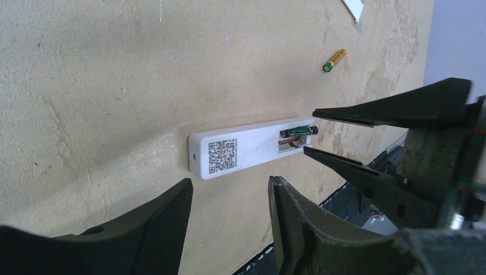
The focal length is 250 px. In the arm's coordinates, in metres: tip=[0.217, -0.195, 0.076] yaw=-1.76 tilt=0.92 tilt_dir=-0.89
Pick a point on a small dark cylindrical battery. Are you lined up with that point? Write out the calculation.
Small dark cylindrical battery: pixel (306, 130)
Spot straight below the gripper: (181, 157)
Error right in the picture ≈ 0.134 m
Error up in the picture ≈ 0.012 m
Picture right, in the arm's axes = (cos(yaw), sin(yaw)) = (cos(-1.76), sin(-1.76)) = (-0.188, -0.982)
Picture up, in the arm's axes = (-sin(yaw), cos(yaw)) = (0.982, -0.188)
Move = error right * picture right + error up * picture up = 0.134 * (-0.188, -0.982) + 0.012 * (0.982, -0.188) = (-0.013, -0.134) m
New position = tip + move = (0.217, -0.195) + (-0.013, -0.134) = (0.204, -0.329) m
Length of the move = sqrt((-0.013)^2 + (-0.134)^2) = 0.135 m
Lined up (within 0.02 m)? 0.135 >= 0.02, so no
